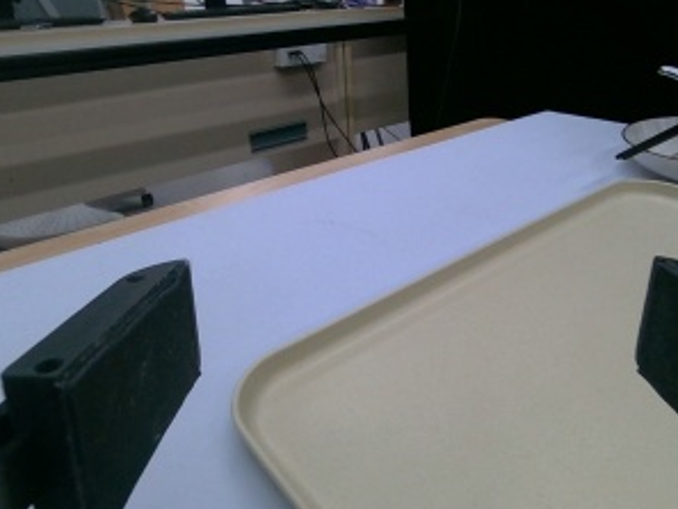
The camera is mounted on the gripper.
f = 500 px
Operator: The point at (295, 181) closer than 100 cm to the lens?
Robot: Yep.
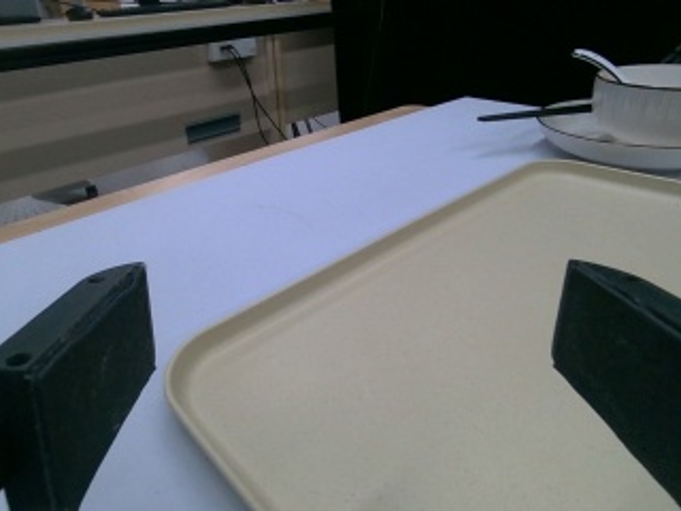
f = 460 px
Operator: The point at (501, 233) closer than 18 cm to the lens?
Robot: Nope.
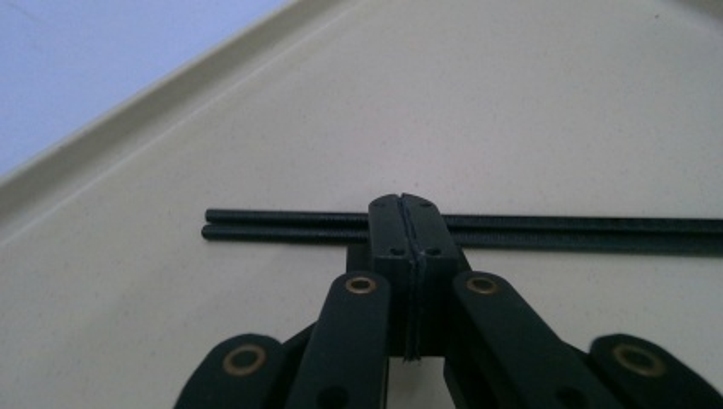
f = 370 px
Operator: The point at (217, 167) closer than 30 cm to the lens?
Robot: Yep.
